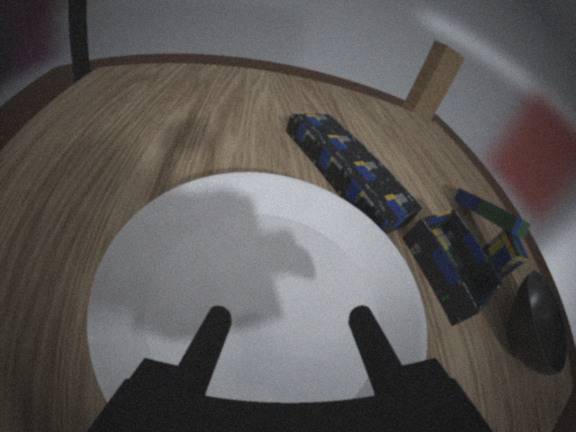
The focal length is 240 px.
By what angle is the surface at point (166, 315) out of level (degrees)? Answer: About 0°.
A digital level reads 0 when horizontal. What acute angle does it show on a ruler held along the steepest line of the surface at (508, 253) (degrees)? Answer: About 89°.
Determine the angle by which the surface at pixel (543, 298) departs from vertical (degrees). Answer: About 25°.
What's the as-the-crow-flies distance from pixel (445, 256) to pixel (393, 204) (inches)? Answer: About 2.8 inches.
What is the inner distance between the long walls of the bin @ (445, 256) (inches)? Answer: About 2.8 inches.
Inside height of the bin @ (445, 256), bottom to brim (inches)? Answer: About 1.2 inches.
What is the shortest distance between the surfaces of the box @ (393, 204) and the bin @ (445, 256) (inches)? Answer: About 0.4 inches.
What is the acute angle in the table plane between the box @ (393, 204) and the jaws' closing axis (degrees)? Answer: About 62°.
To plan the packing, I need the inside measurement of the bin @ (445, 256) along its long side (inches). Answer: About 3.9 inches.
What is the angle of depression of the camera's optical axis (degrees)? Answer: About 48°.
